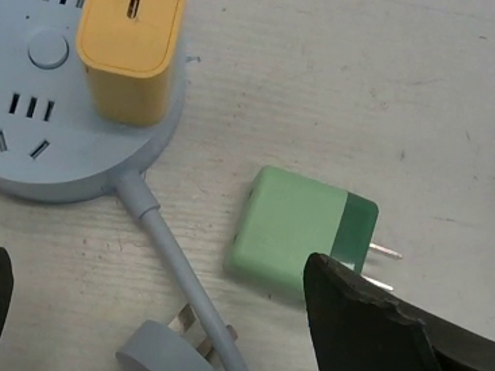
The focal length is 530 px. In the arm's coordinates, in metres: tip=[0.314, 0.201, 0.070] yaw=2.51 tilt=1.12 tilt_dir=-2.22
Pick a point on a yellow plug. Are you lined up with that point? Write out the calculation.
Yellow plug: pixel (128, 34)
Spot straight below the gripper: (157, 284)
Error right in the picture ≈ -0.008 m
Error up in the picture ≈ 0.062 m
Picture right, in the arm's axes = (cos(yaw), sin(yaw)) = (cos(2.51), sin(2.51)) = (-0.807, 0.590)
Picture up, in the arm's axes = (-sin(yaw), cos(yaw)) = (-0.590, -0.807)
Move = error right × picture right + error up × picture up = -0.008 × (-0.807, 0.590) + 0.062 × (-0.590, -0.807) = (-0.030, -0.055) m
New position = tip + move = (0.314, 0.201) + (-0.030, -0.055) = (0.284, 0.146) m
Length of the move = √((-0.030)² + (-0.055)²) = 0.063 m
Lined up (within 0.02 m)? 0.063 ≥ 0.02, so no
